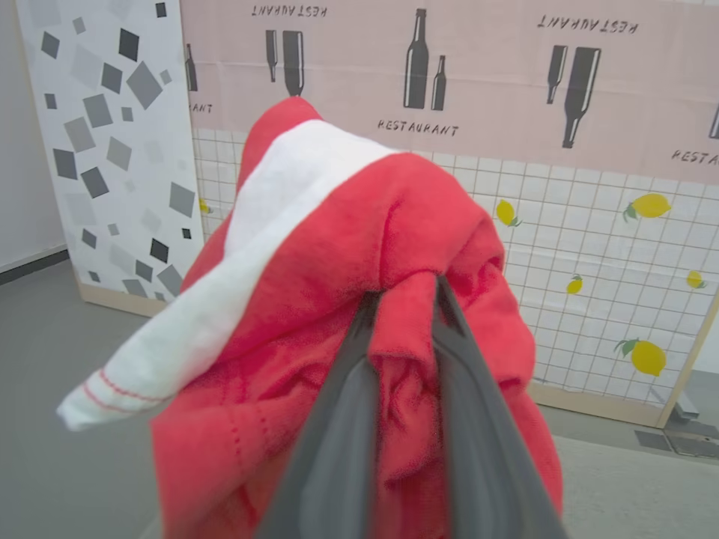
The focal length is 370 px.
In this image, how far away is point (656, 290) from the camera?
720 mm

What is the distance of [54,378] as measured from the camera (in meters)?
1.008

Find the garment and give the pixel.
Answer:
(335, 248)

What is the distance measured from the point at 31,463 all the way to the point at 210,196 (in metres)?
0.687

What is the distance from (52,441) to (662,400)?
1.396 metres

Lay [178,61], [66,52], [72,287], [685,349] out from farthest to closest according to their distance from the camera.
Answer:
[72,287] > [66,52] > [178,61] > [685,349]

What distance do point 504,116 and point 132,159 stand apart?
3.114 ft

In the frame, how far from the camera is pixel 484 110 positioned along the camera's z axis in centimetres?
69.9

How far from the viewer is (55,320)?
1.244m

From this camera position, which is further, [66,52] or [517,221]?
[66,52]

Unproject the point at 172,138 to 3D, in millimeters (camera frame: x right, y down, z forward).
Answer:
(-470, -332, 941)

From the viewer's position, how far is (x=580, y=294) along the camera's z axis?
30.56 inches

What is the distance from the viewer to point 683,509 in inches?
12.50

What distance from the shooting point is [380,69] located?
28.66 inches

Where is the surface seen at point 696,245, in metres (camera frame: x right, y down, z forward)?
(0.680, -0.047, 0.663)

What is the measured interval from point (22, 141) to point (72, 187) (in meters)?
0.513

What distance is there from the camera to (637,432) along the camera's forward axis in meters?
0.848
